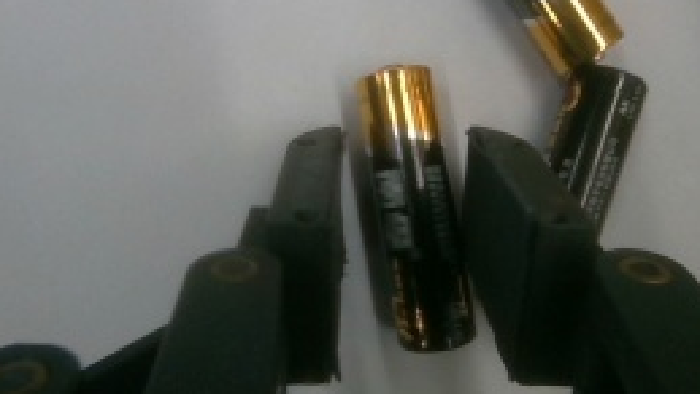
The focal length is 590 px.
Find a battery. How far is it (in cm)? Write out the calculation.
Pixel: (414, 209)
Endpoints: (387, 69), (440, 350)
Apparent size = sqrt((440 - 387)^2 + (350 - 69)^2) = 286 px
True size: about 5.0 cm
Depth = focal length * true size / apparent size = 590 * 5.0 / 286 = 10.3 cm
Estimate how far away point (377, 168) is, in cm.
10.4
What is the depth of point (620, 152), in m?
0.10
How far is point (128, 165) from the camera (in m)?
0.11
